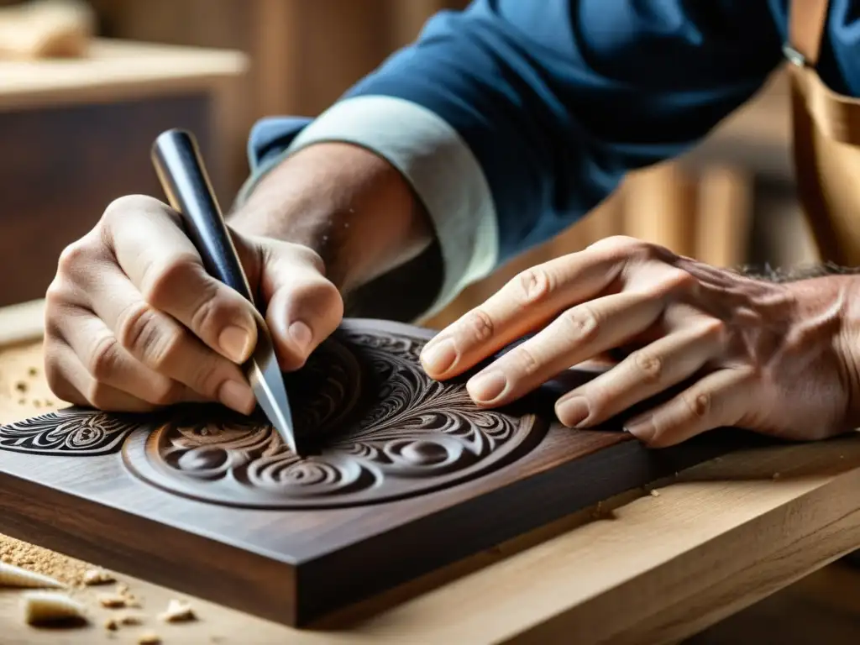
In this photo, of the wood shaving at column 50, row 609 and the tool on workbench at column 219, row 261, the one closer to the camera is the wood shaving.
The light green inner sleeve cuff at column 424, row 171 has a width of 10.3 centimeters.
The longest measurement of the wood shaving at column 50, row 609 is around 1.9 centimeters.
